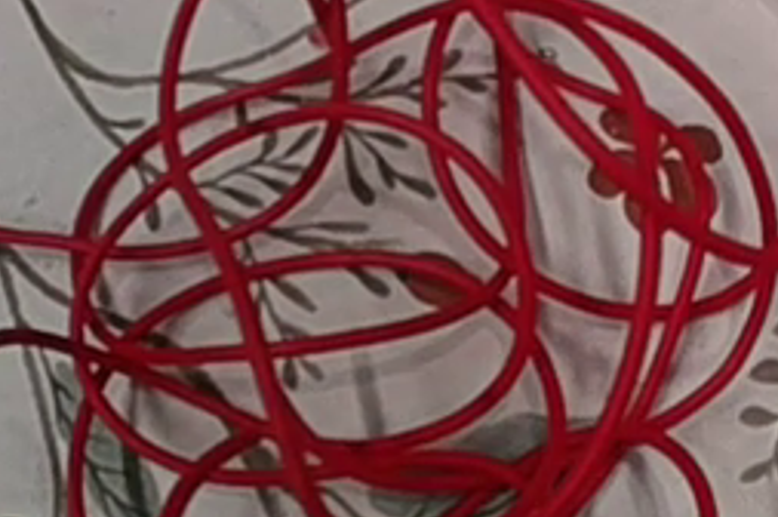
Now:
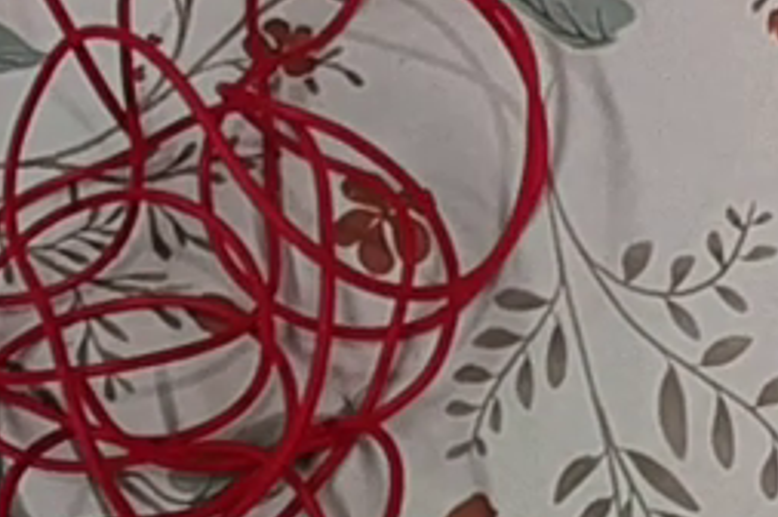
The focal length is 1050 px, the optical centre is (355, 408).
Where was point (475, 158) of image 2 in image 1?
[768, 95]
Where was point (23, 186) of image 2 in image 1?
[177, 104]
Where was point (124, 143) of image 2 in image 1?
[311, 52]
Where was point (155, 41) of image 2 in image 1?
out of view
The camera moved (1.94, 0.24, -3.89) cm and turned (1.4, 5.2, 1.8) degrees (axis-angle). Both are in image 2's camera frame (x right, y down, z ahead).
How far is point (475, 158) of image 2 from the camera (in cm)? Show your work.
In image 1: (768, 95)
Lens distortion: too large to triangulate
Estimated depth ≈ 16.1 cm
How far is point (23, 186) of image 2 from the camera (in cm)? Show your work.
In image 1: (177, 104)
Lens distortion: too large to triangulate
Estimated depth ≈ 16.8 cm
